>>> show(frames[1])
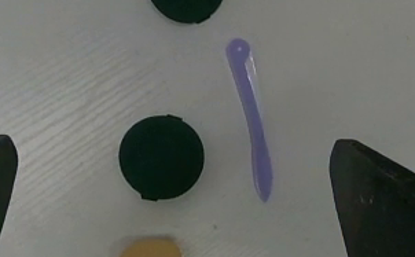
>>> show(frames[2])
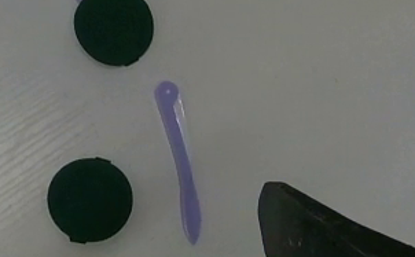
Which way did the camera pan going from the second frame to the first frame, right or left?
Left.
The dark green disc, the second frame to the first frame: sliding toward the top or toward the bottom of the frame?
Toward the top.
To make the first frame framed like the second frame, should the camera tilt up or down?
Up.
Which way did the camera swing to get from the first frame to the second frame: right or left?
Right.
